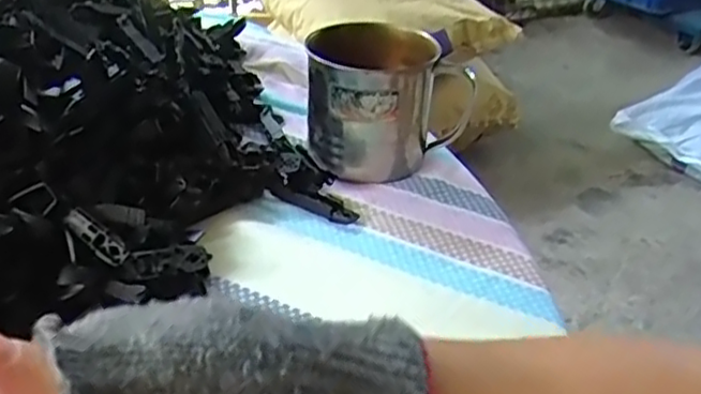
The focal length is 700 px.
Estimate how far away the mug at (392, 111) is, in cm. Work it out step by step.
Endpoints: (307, 101), (474, 101)
Physical span ≈ 12.1 cm
Span in pixels = 474 − 307 = 167 px
Depth = focal length × physical span / span in pixels = 700 × 12.1 / 167 = 50.7 cm
